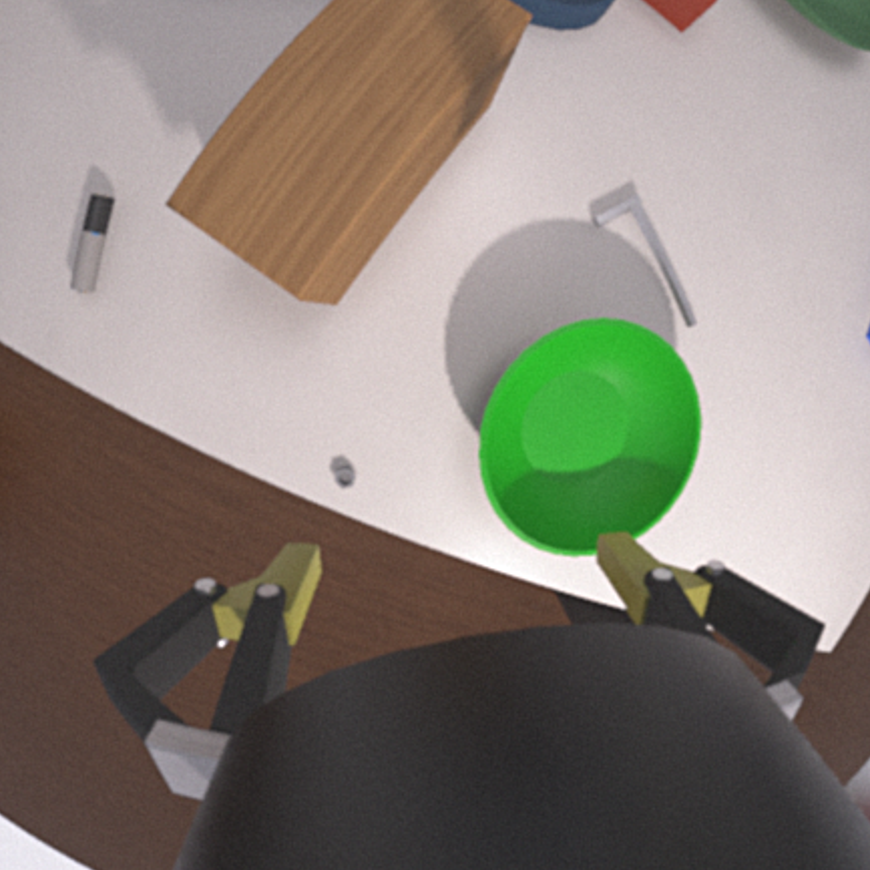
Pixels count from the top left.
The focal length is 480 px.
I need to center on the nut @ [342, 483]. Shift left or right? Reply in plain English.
To grasp the nut @ [342, 483], the jaws have to slide left.
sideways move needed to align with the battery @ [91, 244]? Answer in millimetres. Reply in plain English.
To line the gripper up with the battery @ [91, 244], it needs to move 175 mm left.
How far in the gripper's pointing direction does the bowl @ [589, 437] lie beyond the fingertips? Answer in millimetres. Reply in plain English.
The approach-axis offset between the TCP and the bowl @ [589, 437] is 106 mm.
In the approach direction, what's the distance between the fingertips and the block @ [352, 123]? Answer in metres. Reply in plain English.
Depth-wise, along the approach, the block @ [352, 123] lies in front of the fingers by 0.023 m.
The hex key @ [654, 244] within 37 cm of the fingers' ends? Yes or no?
yes
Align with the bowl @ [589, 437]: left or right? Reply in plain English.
The bowl @ [589, 437] is positioned to the gripper's right.
